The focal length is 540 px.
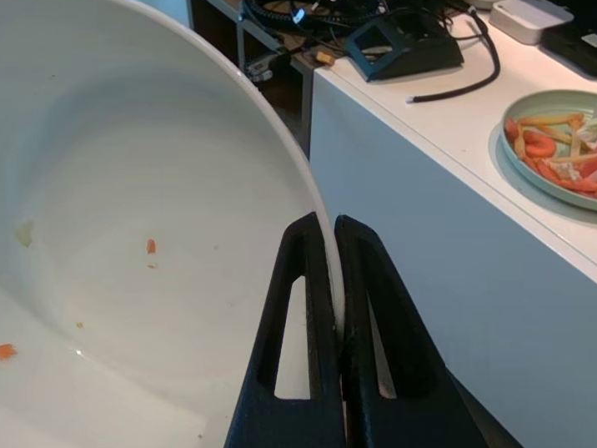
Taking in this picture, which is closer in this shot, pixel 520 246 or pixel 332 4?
pixel 520 246

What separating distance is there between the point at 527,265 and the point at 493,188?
8.6 cm

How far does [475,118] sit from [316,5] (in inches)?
12.24

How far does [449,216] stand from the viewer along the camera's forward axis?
1.994ft

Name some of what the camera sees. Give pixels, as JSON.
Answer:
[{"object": "dish", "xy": [67, 241]}]

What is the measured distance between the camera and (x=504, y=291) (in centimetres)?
58.5

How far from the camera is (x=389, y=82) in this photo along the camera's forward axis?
691 mm

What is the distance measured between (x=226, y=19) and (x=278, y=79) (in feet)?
0.530

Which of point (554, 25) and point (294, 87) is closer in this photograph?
point (554, 25)

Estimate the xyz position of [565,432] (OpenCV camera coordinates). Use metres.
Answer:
(0.300, 0.235, 0.595)

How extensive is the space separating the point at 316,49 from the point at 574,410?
541mm

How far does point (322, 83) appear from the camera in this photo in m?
0.707

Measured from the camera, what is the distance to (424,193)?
2.064 ft

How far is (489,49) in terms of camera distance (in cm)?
75.3

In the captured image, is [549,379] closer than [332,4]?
Yes

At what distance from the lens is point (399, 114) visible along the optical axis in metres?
0.645

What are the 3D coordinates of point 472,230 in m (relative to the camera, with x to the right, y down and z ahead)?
(0.189, 0.008, 0.588)

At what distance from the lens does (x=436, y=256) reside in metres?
0.660
